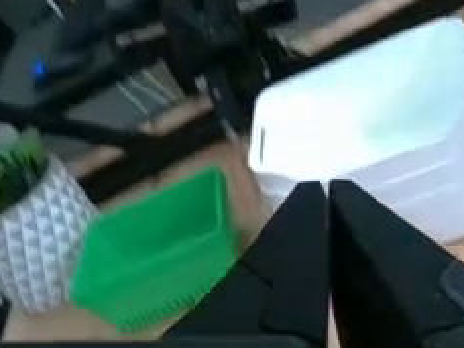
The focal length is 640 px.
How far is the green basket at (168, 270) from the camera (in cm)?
56.0
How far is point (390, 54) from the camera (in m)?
0.57
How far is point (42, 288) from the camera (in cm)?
66.3
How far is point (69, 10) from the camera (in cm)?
157.4
